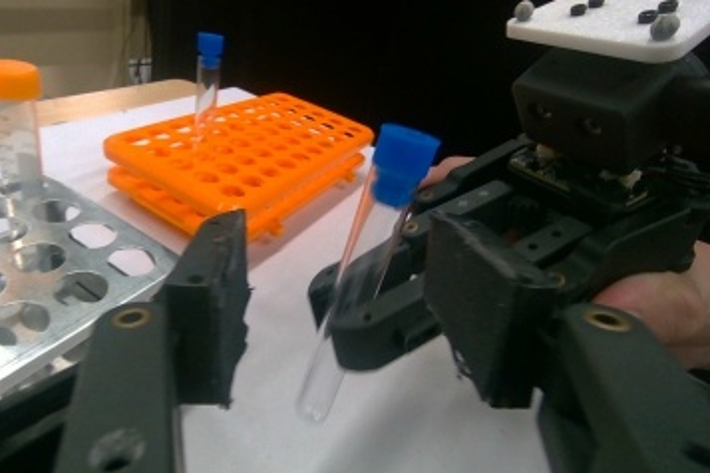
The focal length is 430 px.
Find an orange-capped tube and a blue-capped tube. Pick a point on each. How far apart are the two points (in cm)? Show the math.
Orange-capped tube: pixel (14, 74), depth ≈ 16.4 cm
Blue-capped tube: pixel (406, 148), depth ≈ 11.0 cm
Offset across the image ≈ 14.1 cm
Depth offset = 16.4 − 11.0 = 5.4 cm
Total distance = √(offset across the image² + depth offset²) = √(14.1² + 5.4²) = 15.1 cm
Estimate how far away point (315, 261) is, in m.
0.33
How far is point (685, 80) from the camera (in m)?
0.12
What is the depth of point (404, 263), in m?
0.16
